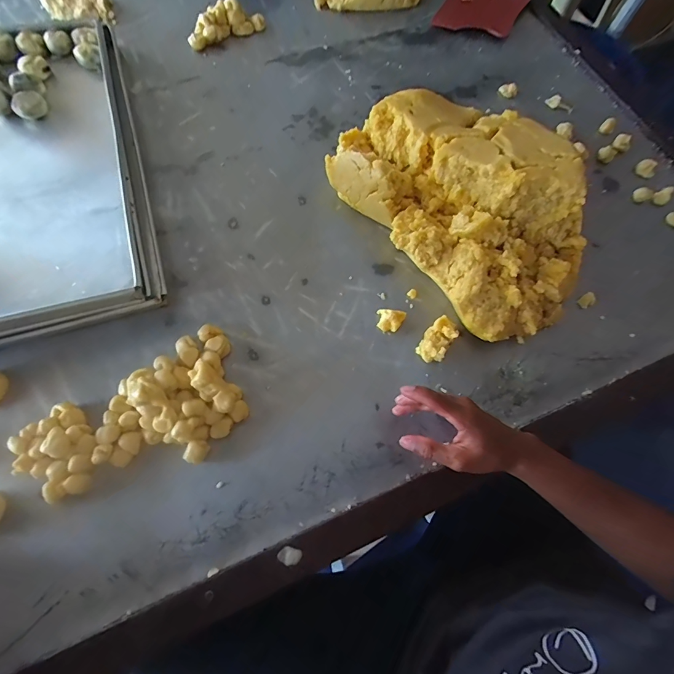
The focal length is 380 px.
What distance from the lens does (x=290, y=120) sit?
0.564 m

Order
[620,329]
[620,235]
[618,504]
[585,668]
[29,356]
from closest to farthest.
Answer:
[585,668]
[618,504]
[29,356]
[620,329]
[620,235]

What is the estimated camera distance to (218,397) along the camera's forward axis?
392 mm

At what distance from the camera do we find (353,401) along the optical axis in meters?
0.424

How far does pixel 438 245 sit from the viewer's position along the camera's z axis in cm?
44.8

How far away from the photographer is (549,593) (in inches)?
14.03

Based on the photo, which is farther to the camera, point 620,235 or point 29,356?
point 620,235

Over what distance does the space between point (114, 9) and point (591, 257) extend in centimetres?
84.7

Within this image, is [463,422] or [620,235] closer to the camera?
[463,422]

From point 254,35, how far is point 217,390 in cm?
61.8

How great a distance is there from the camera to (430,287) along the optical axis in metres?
0.477

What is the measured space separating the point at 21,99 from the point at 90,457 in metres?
0.486

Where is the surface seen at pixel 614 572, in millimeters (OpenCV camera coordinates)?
(262, 222, 355)

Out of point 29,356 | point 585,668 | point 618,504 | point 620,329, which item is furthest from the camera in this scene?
point 620,329

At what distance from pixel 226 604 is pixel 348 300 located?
1.107ft

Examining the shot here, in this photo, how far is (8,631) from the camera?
0.333 meters

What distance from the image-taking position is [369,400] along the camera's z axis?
42.4cm

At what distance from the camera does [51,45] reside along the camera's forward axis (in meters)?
0.559

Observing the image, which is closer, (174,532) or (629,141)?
(174,532)

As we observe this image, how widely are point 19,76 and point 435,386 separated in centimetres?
68.1

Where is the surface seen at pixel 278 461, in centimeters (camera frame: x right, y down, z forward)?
(-6.2, 13.1, 39.6)

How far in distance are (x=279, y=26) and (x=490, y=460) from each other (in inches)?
29.93

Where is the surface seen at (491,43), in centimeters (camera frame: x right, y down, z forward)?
(26.2, -49.9, 63.9)
